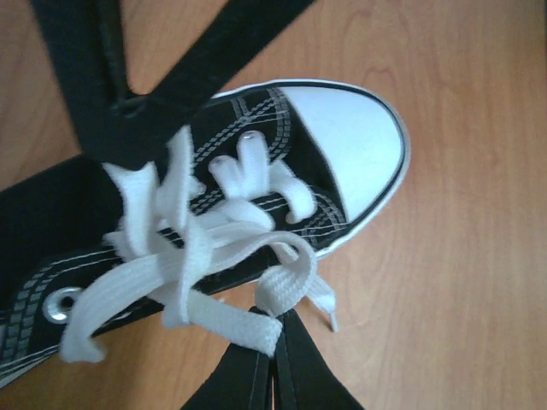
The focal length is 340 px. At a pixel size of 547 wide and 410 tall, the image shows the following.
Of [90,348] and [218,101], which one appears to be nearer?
[90,348]

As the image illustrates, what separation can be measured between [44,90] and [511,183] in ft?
0.915

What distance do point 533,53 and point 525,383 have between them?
233mm

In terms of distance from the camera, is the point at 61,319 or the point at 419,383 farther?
the point at 419,383

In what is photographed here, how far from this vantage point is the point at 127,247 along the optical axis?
109 mm

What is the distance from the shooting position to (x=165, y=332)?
0.152m

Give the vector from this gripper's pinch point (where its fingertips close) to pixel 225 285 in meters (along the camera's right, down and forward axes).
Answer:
(-0.018, -0.005, 0.031)

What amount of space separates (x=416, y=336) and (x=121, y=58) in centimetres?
18.6

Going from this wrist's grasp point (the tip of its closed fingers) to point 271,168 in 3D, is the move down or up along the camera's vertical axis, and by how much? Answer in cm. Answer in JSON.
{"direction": "up", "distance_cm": 5.0}

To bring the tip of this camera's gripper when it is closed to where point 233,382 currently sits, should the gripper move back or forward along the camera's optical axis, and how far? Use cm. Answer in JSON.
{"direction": "back", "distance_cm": 3.8}

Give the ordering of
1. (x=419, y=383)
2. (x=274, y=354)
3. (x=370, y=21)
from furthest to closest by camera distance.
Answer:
(x=370, y=21) → (x=419, y=383) → (x=274, y=354)

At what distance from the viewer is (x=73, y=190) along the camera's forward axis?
12.7 cm

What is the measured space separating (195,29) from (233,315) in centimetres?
17.2

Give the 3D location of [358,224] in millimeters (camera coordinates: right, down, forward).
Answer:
(40, 8, 151)

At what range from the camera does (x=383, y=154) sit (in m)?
0.149

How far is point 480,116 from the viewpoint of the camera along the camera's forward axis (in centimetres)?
22.5

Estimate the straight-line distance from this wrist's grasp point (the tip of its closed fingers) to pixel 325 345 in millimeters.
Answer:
85

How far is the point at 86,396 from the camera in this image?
0.458ft

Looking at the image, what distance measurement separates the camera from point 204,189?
0.131m

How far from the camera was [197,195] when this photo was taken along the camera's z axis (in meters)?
0.128

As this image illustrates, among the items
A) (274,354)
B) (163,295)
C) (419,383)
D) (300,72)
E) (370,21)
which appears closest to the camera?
(274,354)

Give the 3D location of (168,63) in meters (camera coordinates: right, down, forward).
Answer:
(-0.055, -0.078, 0.180)

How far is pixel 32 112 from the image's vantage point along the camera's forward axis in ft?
0.520

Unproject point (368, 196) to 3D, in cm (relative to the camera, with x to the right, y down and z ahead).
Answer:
(4.3, -0.4, 14.7)

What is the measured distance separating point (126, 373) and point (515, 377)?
0.683 ft

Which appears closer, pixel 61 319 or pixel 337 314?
pixel 61 319

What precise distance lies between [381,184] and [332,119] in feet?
0.119
